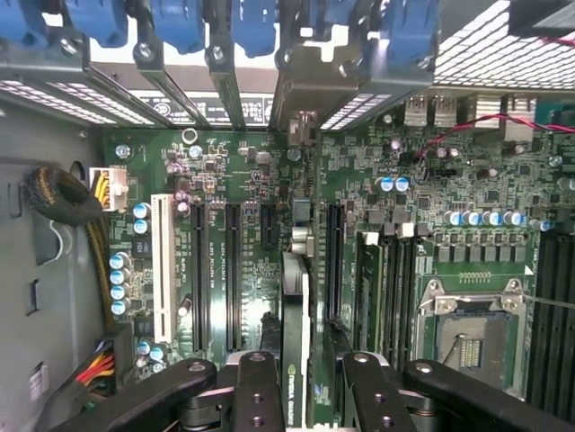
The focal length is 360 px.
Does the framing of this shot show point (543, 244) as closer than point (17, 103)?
No

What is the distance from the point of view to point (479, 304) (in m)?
0.23

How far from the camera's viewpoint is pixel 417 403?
3.64 inches

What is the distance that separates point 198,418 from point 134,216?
145 millimetres

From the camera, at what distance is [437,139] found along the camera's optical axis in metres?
0.22

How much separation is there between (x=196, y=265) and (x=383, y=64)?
155mm

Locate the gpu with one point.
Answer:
(296,361)

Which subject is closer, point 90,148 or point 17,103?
point 17,103

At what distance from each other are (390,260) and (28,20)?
201 mm

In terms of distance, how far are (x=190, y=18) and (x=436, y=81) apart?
0.430 feet

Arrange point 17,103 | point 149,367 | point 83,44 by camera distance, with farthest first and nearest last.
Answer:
point 149,367
point 17,103
point 83,44

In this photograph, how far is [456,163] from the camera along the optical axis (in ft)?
0.73

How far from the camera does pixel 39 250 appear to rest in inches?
6.19

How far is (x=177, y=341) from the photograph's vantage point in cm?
21.7

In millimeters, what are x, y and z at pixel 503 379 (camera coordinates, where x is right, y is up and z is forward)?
(148, -108, 238)

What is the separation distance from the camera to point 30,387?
151 mm

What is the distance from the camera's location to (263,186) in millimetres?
214

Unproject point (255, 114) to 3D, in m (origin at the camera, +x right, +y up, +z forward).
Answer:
(-0.019, 0.063, 0.211)

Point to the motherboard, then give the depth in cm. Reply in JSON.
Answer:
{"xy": [234, 180], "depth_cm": 21.2}
